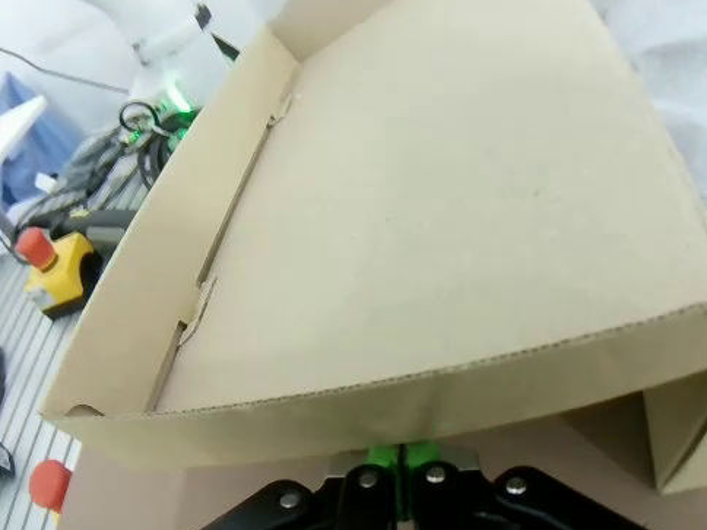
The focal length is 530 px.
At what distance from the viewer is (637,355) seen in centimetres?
8.0

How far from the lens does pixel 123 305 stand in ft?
0.662

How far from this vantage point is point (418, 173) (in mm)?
186

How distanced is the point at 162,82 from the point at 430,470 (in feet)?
2.537

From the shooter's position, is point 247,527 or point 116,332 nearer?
point 247,527

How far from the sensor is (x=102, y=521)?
0.230 metres

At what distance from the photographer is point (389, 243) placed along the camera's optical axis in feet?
0.564

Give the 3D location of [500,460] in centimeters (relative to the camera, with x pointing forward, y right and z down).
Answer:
(18.1, 5.4, 7.2)

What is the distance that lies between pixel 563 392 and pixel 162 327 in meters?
0.171

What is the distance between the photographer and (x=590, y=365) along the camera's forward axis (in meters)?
0.085

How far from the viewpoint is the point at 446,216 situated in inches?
6.29

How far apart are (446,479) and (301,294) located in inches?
3.91

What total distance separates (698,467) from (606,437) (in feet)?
0.166

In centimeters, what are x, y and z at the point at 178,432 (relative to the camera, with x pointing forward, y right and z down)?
(13.5, -4.7, 4.6)

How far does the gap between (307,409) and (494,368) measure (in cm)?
4.3

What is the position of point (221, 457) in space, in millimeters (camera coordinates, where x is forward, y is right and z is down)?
(142, -37, 55)

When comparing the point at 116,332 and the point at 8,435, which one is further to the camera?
the point at 8,435

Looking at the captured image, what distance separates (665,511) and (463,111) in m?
0.163

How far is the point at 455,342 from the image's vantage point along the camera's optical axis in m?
0.124

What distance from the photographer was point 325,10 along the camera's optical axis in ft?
1.197

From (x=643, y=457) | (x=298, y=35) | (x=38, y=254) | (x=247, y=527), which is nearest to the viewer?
(x=247, y=527)

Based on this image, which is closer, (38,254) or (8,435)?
(8,435)

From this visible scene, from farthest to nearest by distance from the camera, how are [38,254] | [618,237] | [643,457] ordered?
[38,254], [643,457], [618,237]
